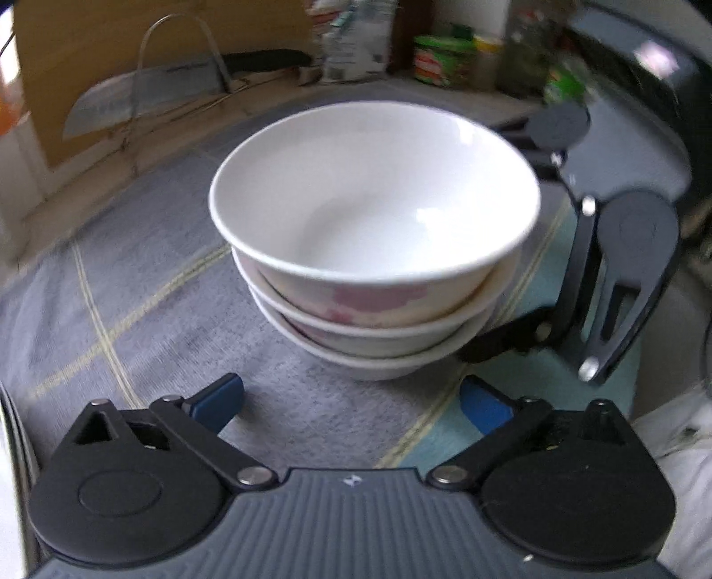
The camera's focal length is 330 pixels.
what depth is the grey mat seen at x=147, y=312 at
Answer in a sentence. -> The camera is 6.8 inches from the grey mat seen at x=147, y=312.
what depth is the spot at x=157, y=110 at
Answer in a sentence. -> The camera is 9.7 inches from the spot at x=157, y=110.
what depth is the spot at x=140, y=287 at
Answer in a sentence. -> The camera is 7.2 inches from the spot at x=140, y=287.
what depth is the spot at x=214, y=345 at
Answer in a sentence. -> The camera is 6.4 inches from the spot at x=214, y=345.
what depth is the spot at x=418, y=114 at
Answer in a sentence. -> The camera is 5.2 inches from the spot at x=418, y=114.
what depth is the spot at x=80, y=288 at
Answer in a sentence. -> The camera is 7.0 inches from the spot at x=80, y=288.
